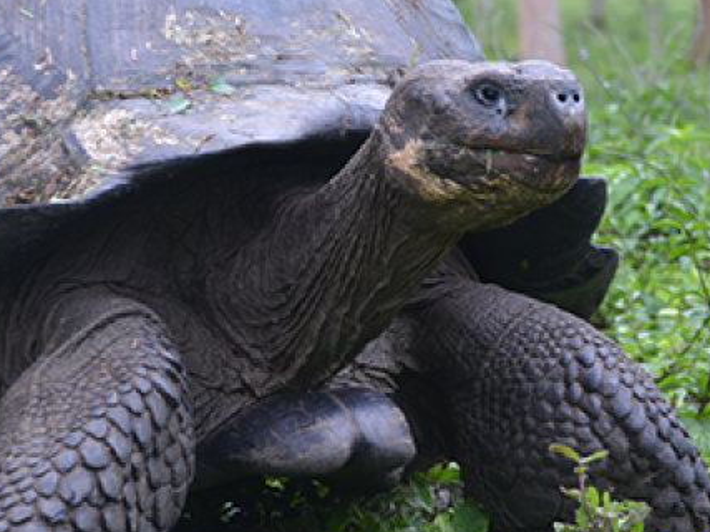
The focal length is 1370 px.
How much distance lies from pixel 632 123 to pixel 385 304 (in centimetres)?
328

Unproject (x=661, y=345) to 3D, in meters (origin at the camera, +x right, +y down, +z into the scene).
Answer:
(0.81, 0.21, 3.70)

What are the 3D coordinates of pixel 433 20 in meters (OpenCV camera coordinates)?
(0.18, -0.56, 3.16)

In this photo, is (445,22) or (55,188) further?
(445,22)

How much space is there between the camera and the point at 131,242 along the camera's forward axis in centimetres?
259

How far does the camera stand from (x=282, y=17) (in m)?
2.74

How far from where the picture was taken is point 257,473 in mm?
2528

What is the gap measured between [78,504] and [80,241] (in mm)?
618

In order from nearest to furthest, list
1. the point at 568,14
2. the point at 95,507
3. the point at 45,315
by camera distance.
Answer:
the point at 95,507
the point at 45,315
the point at 568,14

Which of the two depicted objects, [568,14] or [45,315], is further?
[568,14]

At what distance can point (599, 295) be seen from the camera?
3.28m

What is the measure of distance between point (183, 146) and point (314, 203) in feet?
0.87

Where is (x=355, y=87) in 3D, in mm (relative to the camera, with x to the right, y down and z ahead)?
(1, -345, 2640)

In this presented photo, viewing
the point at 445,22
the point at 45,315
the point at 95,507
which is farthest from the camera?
the point at 445,22

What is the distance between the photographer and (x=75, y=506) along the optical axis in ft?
7.05

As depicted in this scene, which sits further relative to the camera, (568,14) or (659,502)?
(568,14)

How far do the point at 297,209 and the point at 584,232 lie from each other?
0.74 meters

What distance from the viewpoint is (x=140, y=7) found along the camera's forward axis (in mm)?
2666

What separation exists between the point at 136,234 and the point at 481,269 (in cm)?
92

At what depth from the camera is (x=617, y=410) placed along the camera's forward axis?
260cm

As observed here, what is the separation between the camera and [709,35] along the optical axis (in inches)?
723

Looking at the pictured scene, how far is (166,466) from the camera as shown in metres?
2.30

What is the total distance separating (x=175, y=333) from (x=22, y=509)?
0.57 metres
